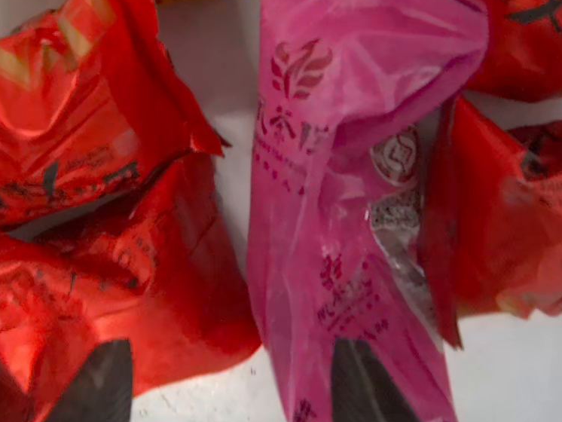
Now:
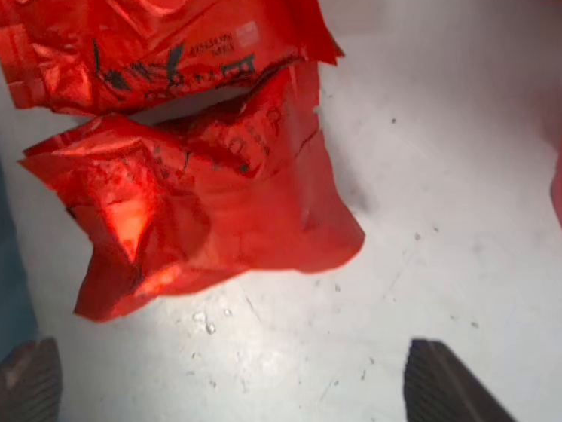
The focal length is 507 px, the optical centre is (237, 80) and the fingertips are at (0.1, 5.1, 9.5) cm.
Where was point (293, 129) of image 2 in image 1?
[187, 225]
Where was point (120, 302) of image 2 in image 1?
out of view
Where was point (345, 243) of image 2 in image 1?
[249, 335]
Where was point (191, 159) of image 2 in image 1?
[77, 280]
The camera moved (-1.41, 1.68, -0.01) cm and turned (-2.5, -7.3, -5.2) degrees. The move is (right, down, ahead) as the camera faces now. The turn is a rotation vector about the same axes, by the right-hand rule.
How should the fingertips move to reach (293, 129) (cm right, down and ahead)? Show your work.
Match in image 1: (187, 225)
Lens distortion: small, but non-square pixels can throw off triangulation
Depth ≈ 12.8 cm
Right of the camera = (x − centre x) × depth ÷ focal length = (293 − 237) × 12.8 ÷ 507 = 1.4 cm
Down from the camera = (y − centre y) × depth ÷ focal length = (129 − 80) × 12.8 ÷ 507 = 1.2 cm
From the fingertips = (right, down, depth) − fingertips = (1.4, 1.2, 12.8) − (0.1, 5.1, 9.5) = (1.3, -3.9, 3.3) cm
Is that point where the fingertips would close? no
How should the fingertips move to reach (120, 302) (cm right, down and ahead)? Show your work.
Match in image 1: out of view, so can't triangulate
Depth ≈ 13.3 cm
Right of the camera ≈ -3.1 cm
Down from the camera ≈ 5.4 cm
From the fingertips = (right, down, depth) − fingertips = (-3.1, 5.4, 13.3) − (0.1, 5.1, 9.5) = (-3.2, 0.3, 3.8) cm
Is that point where the fingertips would close? no
